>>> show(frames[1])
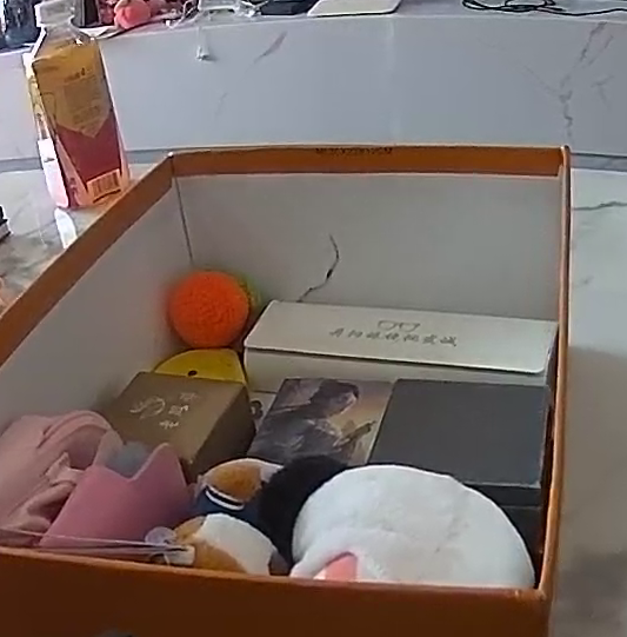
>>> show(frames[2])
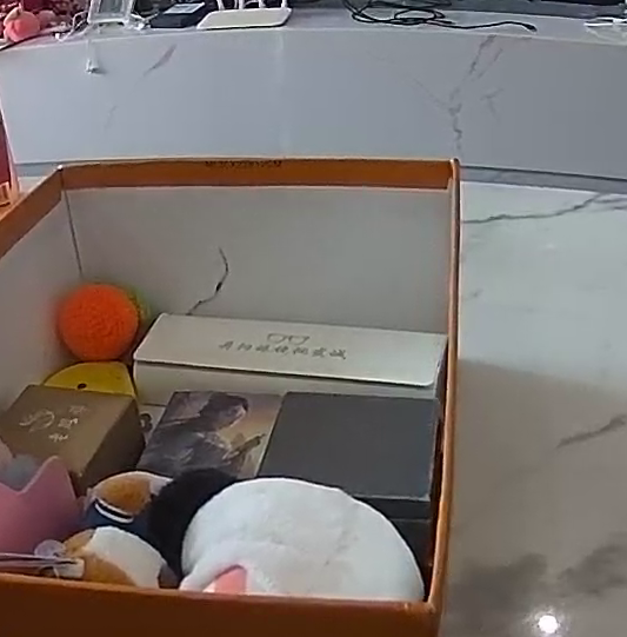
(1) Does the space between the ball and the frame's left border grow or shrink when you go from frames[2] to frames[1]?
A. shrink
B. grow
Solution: B
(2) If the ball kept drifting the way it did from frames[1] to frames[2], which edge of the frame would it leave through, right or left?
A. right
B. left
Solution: B
